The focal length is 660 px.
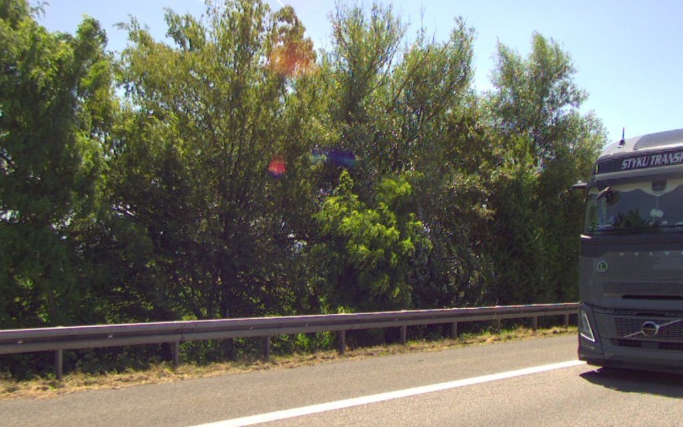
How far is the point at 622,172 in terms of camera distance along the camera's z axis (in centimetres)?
1096

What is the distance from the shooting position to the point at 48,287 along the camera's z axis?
36.6 feet

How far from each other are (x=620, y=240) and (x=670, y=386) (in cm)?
221

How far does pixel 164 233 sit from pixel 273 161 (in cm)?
640

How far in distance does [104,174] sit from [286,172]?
5.37m

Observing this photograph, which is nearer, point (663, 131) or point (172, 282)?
point (663, 131)

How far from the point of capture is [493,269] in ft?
72.7

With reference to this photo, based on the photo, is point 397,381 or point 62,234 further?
point 62,234

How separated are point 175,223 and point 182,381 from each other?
16.3 ft

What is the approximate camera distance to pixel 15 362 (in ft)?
36.5

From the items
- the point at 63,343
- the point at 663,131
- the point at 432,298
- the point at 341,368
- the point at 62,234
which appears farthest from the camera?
the point at 432,298

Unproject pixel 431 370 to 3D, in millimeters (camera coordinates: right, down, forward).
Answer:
(1428, 2429, 10639)

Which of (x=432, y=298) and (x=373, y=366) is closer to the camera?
(x=373, y=366)

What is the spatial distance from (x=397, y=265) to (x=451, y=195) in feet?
18.8

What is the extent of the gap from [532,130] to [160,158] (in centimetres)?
1836

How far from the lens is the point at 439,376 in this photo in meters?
9.90

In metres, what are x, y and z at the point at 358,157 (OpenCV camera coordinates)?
(0.44, -1.48, 18.64)

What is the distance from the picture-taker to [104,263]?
12.3 metres

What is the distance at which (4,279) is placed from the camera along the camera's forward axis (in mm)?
10962

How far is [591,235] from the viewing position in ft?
36.5

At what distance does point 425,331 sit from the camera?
22.1 meters

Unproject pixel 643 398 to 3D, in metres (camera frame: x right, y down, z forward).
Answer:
(3.69, 2.21, 8.47)

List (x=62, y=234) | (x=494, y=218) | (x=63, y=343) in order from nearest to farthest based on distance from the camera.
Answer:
(x=63, y=343) < (x=62, y=234) < (x=494, y=218)
